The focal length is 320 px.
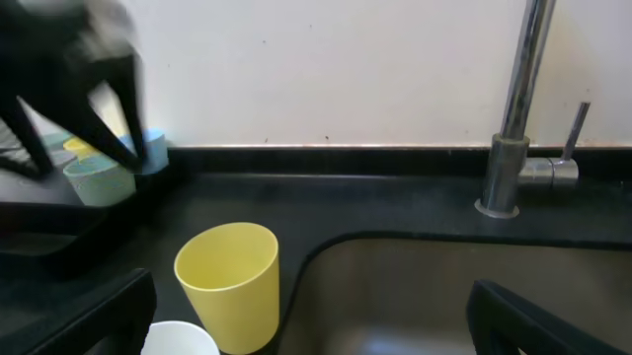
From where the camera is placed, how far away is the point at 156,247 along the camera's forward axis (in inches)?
15.11

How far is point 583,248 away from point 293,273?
30.3cm

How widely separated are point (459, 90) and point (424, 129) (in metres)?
0.072

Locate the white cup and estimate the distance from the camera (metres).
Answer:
(180, 341), 0.187 metres

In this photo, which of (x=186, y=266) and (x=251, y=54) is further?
(x=251, y=54)

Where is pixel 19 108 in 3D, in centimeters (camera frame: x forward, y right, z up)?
(22.2, -20.4, 5.0)

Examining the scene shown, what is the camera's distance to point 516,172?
359 millimetres

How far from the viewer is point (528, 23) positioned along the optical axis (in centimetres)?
31.1

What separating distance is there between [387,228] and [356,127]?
7.31 inches

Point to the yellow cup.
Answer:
[229, 281]

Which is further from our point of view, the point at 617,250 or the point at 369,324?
the point at 617,250

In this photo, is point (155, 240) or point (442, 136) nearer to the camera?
point (155, 240)

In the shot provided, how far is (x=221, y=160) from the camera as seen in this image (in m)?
0.544

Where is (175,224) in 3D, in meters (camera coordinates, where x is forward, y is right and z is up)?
(0.424, -0.183, -0.057)

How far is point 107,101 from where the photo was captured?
0.557 meters

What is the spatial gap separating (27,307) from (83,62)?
0.943 ft

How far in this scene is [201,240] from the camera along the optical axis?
10.12 inches

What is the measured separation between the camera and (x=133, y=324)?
8.4 centimetres

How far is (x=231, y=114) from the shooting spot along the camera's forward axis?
532 millimetres
